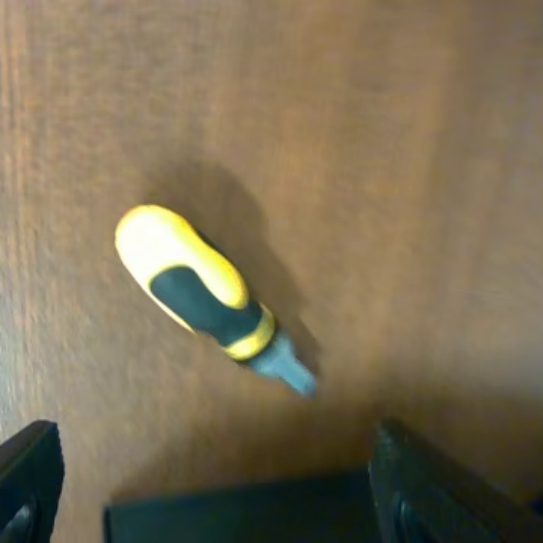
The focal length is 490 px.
Any idea how wide the screwdriver at (183, 272) is, in centimeters? A rough figure will do. Say it as you would aloud.
three centimetres
I want to know how far the screwdriver at (183, 272) is from the camera. Answer in centimeters. A rough figure will do. Say it as you would aloud.
sixteen centimetres
